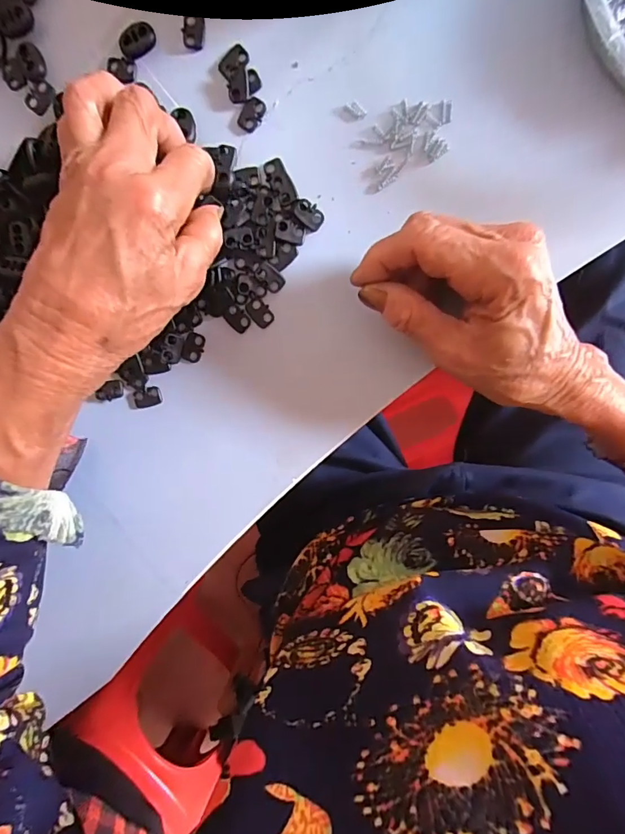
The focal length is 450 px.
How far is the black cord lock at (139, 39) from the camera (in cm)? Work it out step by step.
Edges: (121, 52), (153, 29)
Actual size ≈ 2.3 cm
Apparent size = √((153 − 121)² + (52 − 29)²) = 39 px
Distance = focal length × actual size ÷ apparent size = 450 × 2.3 ÷ 39 = 26.5 cm
